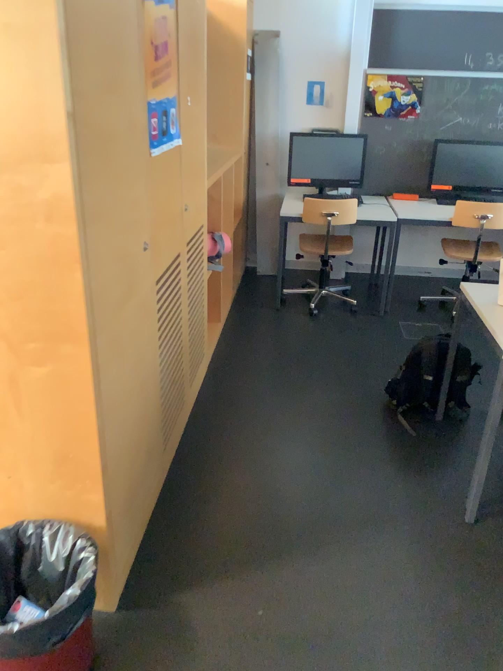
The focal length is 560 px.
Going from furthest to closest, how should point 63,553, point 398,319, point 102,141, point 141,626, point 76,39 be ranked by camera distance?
1. point 398,319
2. point 141,626
3. point 63,553
4. point 102,141
5. point 76,39

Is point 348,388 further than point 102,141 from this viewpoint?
Yes

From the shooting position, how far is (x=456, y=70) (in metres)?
4.18

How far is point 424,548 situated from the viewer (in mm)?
2027

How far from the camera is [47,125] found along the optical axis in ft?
3.77

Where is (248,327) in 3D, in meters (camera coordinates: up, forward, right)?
(0.00, 3.82, -0.01)

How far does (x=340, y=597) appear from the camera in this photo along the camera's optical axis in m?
1.82

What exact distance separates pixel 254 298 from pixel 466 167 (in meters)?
1.89

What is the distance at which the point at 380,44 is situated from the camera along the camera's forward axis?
421cm

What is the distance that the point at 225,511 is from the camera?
2.17 metres

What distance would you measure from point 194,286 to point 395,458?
123 cm

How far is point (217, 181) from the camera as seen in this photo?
11.4 feet

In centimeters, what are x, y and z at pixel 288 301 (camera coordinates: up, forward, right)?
(21, 428, 29)

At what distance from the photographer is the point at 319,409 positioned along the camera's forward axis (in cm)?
288

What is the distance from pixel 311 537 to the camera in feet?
6.74

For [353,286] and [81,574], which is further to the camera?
[353,286]

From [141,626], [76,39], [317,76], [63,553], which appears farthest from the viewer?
[317,76]

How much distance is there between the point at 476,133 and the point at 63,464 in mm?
3987

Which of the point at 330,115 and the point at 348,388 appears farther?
the point at 330,115

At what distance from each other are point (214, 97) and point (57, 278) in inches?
125

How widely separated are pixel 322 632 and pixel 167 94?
188 centimetres

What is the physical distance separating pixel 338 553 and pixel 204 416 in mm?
1020

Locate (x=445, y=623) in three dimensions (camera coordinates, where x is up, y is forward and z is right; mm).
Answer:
(-923, 1742, 609)
